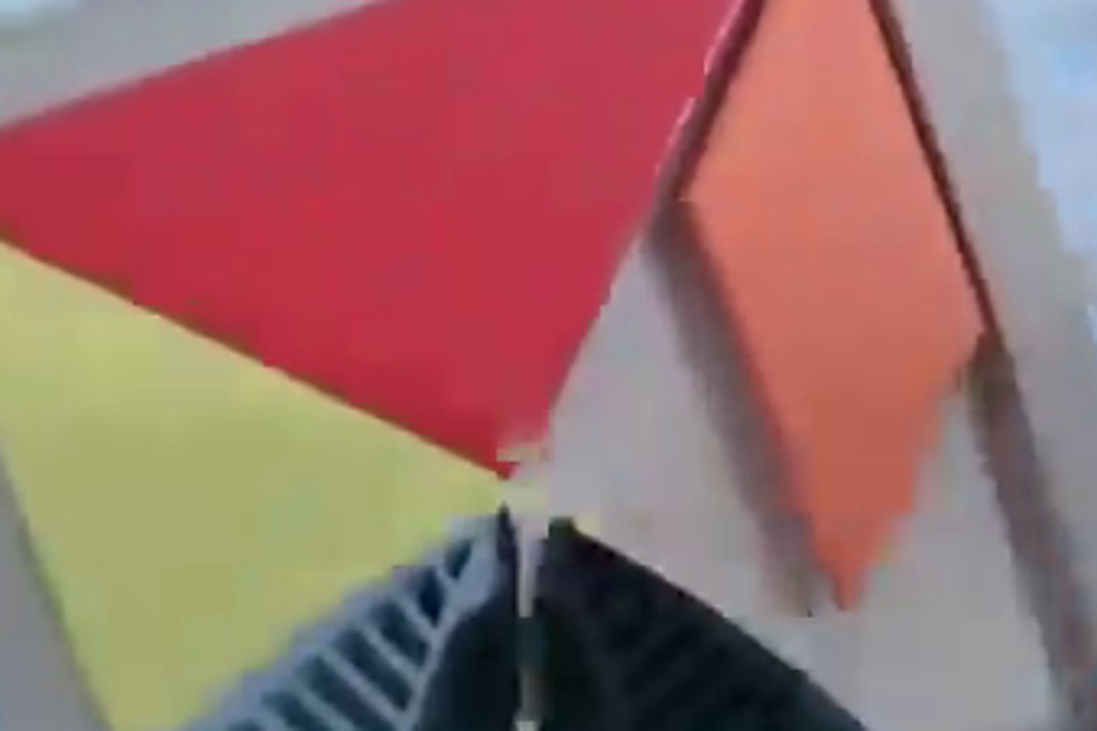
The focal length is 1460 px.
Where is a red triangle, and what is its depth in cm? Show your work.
Location: (394, 193)
Edges: (335, 18), (478, 460)
Apparent size = sqrt((478 - 335)^2 + (460 - 18)^2) = 465 px
Actual size: about 4.7 cm
Distance = focal length * actual size / apparent size = 1460 * 4.7 / 465 = 14.8 cm
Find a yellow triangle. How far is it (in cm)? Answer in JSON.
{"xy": [206, 501], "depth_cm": 14.9}
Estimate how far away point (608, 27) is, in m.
0.15
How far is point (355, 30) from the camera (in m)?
0.15
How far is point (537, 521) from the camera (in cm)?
15.6
